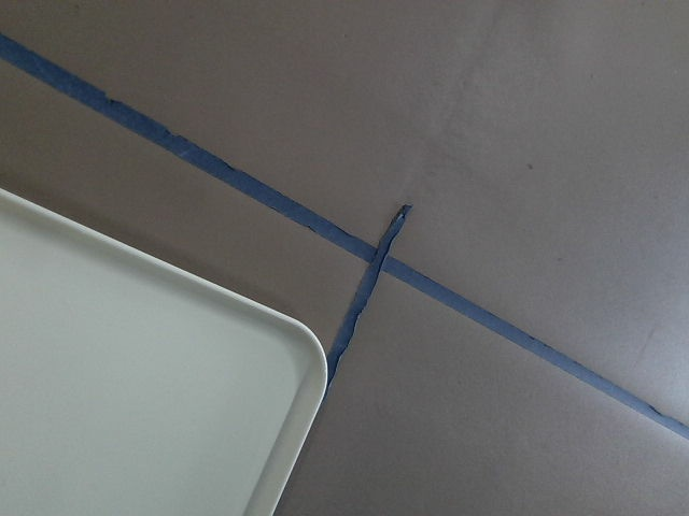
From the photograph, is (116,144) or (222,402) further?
(222,402)

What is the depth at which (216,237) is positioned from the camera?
0.857ft

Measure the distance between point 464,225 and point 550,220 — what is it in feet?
0.252

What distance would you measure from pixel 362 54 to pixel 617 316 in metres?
0.282

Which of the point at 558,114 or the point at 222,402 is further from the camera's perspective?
the point at 558,114

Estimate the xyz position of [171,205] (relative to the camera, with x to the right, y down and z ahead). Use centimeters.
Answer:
(-8.7, -2.8, 25.1)

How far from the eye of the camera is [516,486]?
357mm

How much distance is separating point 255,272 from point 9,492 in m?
0.150

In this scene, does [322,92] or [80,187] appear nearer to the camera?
[80,187]

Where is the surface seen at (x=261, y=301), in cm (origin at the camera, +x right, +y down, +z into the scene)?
(-4.6, 2.2, 27.2)

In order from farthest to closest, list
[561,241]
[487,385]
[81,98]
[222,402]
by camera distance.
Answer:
[561,241], [487,385], [222,402], [81,98]

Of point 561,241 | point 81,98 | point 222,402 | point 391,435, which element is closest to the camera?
point 81,98

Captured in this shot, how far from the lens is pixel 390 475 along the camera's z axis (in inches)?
12.29

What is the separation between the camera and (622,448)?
0.404m

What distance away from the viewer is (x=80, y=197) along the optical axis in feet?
0.768

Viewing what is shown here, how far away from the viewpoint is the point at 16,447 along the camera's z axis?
0.738 ft

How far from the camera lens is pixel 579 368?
37.9 cm

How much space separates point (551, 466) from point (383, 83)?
0.298 metres

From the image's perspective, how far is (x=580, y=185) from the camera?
0.371 m

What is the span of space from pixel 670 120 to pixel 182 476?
0.447 m

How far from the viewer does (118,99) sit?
23.9 cm

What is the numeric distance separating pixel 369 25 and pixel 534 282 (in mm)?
205

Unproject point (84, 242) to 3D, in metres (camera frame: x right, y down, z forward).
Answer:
(-0.120, -0.009, 0.231)
